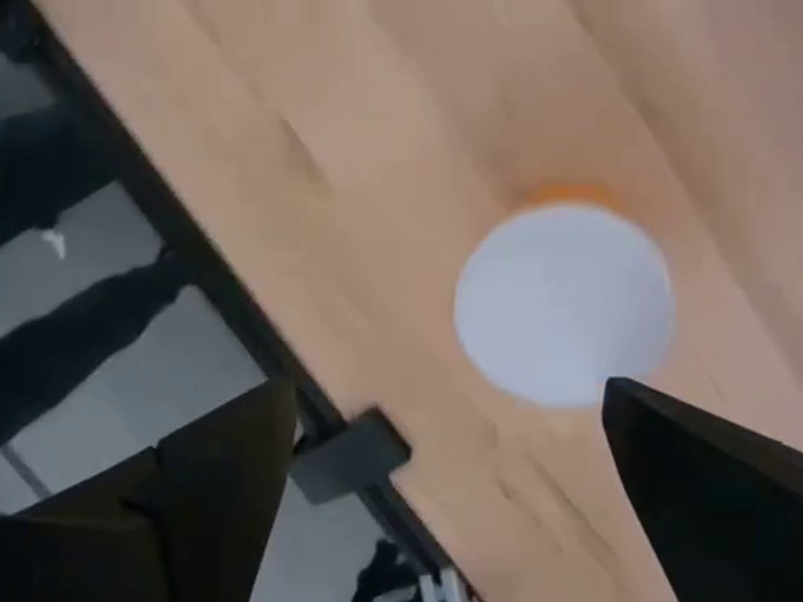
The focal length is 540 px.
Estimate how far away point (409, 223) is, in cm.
18.5
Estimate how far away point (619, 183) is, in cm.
16.0
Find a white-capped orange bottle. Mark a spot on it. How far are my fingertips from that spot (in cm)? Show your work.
Where the fingertips would meet: pixel (456, 398), depth: about 10.9 cm
White-capped orange bottle: pixel (566, 308), depth: about 11.1 cm
Forward = object depth - fingertip depth = 11.1 - 10.9 = 0.2 cm
Right of the fingertips: about 2.3 cm
Down from the fingertips: about -1.8 cm
Distance = sqrt(forward^2 + right^2 + down^2) = sqrt(0.2^2 + 2.3^2 + (-1.8)^2) = 2.9 cm
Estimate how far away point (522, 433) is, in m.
0.202
